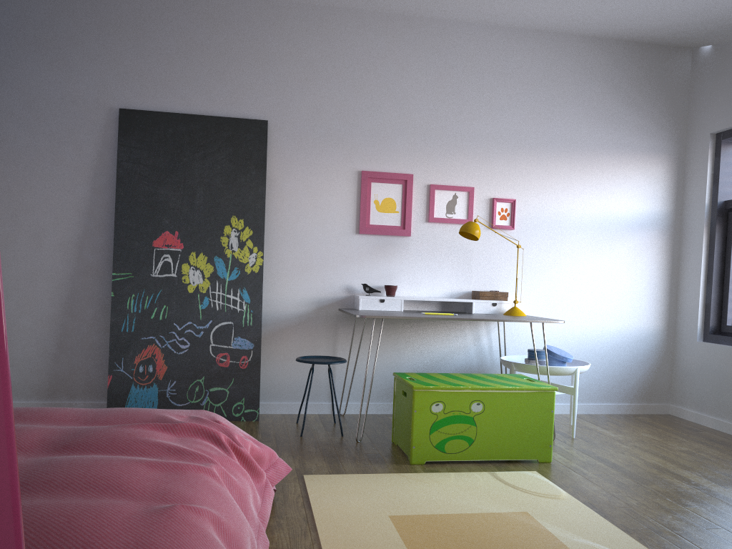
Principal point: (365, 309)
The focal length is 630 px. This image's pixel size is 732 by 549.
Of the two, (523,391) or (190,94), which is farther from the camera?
(190,94)

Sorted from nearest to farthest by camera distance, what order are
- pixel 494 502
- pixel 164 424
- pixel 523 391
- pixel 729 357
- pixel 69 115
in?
pixel 164 424, pixel 494 502, pixel 523 391, pixel 69 115, pixel 729 357

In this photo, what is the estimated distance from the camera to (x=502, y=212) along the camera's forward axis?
15.2 feet

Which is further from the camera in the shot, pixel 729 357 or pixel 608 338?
pixel 608 338

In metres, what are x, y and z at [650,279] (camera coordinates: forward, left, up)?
(4.88, -2.19, 0.23)

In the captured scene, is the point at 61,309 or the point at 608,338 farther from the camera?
the point at 608,338

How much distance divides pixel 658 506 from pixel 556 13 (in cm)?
299

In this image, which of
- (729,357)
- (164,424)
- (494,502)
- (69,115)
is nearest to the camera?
(164,424)

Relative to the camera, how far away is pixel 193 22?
13.8 ft

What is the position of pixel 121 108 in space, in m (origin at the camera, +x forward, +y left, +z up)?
(4.15, 1.60, 1.32)

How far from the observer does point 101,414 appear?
2163 millimetres

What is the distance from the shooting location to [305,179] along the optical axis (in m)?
4.38

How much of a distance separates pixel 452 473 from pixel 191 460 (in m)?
1.71

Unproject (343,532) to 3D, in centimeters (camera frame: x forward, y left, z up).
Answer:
(238, 8, -84)

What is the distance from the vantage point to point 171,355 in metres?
4.10

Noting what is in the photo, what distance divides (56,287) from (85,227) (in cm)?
43

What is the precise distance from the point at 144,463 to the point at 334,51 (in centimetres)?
351

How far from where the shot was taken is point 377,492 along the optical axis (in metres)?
2.84

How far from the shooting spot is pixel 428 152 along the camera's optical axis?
178 inches

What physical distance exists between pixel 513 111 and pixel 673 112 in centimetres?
129

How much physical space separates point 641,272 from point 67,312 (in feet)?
13.6

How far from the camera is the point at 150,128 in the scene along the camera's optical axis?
4144mm

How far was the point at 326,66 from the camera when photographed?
4.36 meters
